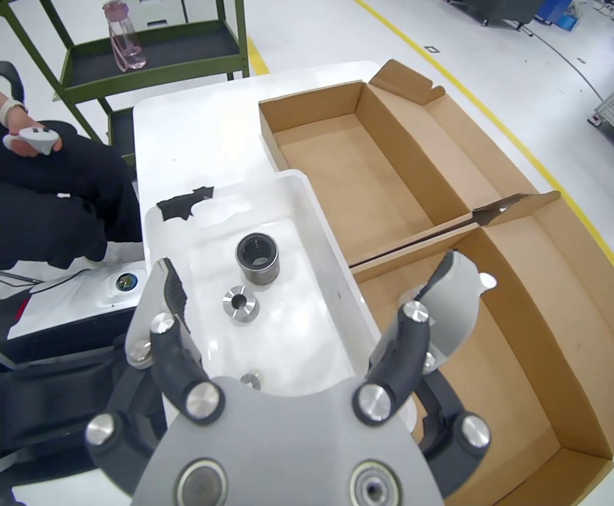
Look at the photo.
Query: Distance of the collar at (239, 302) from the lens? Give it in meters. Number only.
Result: 0.276
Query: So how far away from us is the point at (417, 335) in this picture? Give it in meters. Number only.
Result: 0.075
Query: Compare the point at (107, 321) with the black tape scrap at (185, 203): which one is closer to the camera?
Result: black tape scrap at (185, 203)
